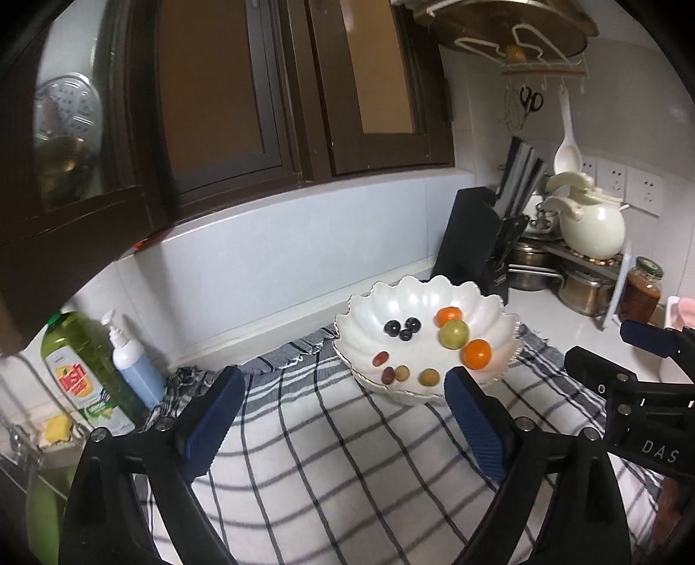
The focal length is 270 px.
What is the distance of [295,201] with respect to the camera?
0.41 m

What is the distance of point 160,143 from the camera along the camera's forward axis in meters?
0.36

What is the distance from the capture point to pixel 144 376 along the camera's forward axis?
0.32 meters

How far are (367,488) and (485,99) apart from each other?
32.08 inches

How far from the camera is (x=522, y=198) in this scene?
356 millimetres

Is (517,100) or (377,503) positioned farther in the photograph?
(517,100)

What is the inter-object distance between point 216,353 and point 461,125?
2.468 feet

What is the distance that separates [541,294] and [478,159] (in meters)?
0.36

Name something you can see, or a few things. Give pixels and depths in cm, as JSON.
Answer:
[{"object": "white scalloped bowl", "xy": [500, 313], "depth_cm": 38.3}, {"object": "checked cloth", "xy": [330, 470], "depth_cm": 26.5}]

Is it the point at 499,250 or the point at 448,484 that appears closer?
the point at 448,484

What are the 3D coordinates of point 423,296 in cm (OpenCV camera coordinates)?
(14.8, 0.2, 48.7)

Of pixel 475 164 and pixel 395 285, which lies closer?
pixel 395 285

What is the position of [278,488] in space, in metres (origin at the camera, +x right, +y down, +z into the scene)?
(-0.076, 0.224, 0.245)

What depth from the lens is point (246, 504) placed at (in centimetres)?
22.3

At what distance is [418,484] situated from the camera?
0.758 feet

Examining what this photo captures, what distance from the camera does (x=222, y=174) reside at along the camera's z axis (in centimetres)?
45.6

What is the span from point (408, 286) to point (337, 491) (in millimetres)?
370

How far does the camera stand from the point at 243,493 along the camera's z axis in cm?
23.6
